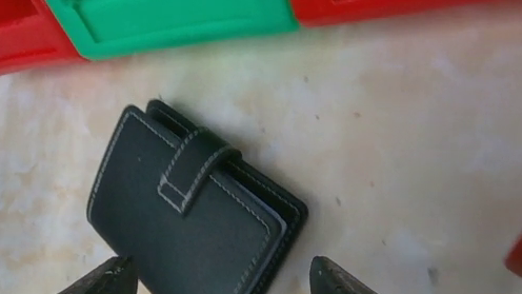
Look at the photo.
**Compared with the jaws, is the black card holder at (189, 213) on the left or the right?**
With the gripper as reference, the black card holder sits to the left.

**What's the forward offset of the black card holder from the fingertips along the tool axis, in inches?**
Looking down the gripper's axis, the fingertips are behind the black card holder by 1.7 inches.

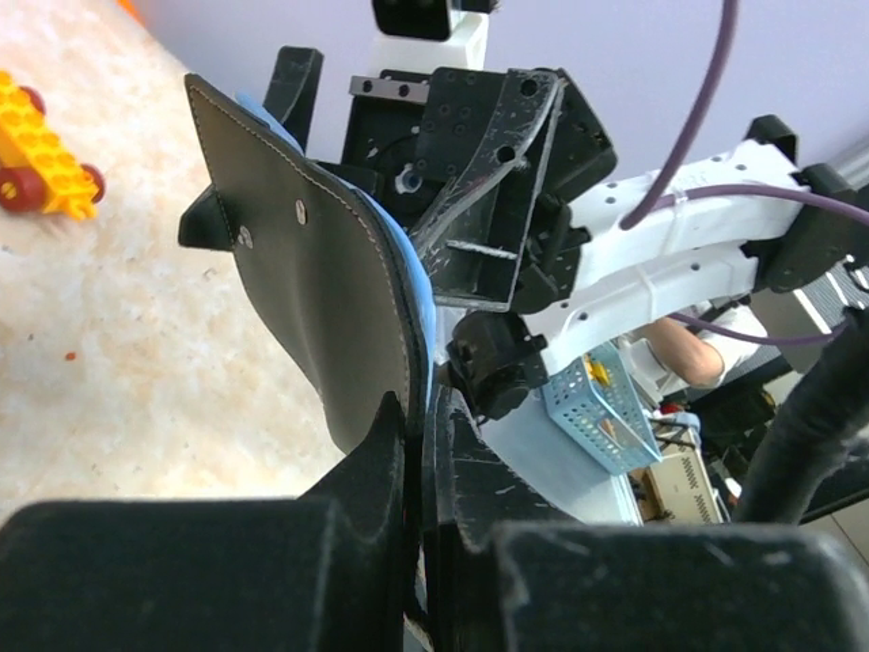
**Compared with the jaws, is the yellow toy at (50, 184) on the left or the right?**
With the gripper as reference, the yellow toy at (50, 184) sits to the left.

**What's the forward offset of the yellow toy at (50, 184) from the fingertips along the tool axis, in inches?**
Looking down the gripper's axis, the fingertips are behind the yellow toy at (50, 184) by 8.4 inches.

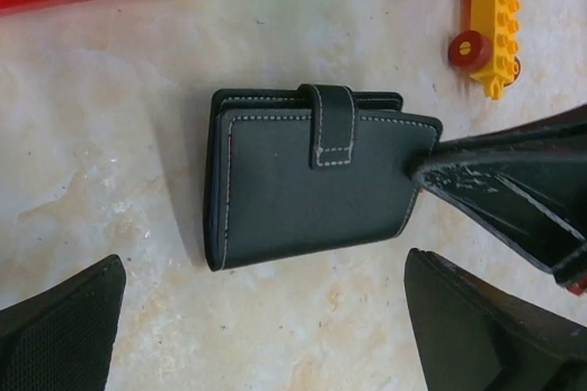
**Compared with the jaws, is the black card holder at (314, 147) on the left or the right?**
With the gripper as reference, the black card holder sits to the right.

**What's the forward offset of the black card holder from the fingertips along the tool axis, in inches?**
Looking down the gripper's axis, the fingertips are behind the black card holder by 2.8 inches.

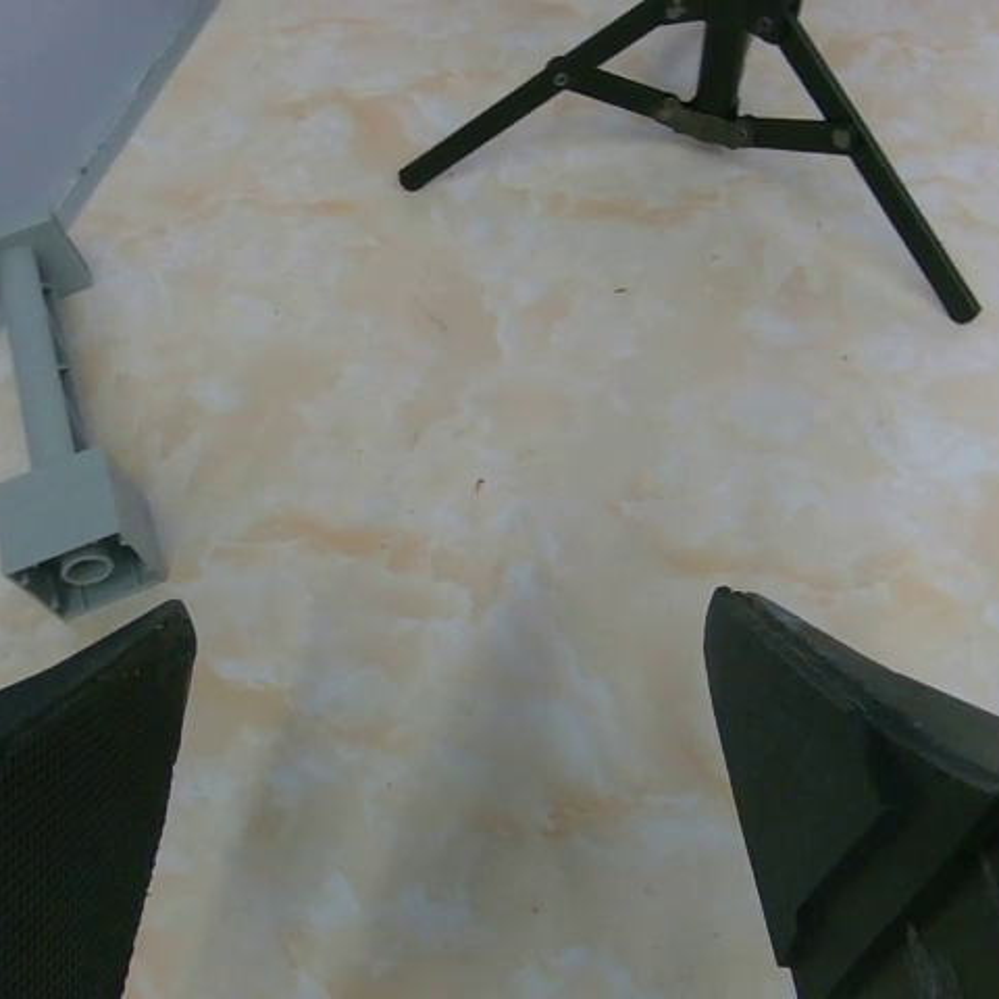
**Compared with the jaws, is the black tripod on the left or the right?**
With the gripper as reference, the black tripod sits to the right.

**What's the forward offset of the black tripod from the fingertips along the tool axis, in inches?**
Looking down the gripper's axis, the fingertips are behind the black tripod by 8.3 inches.

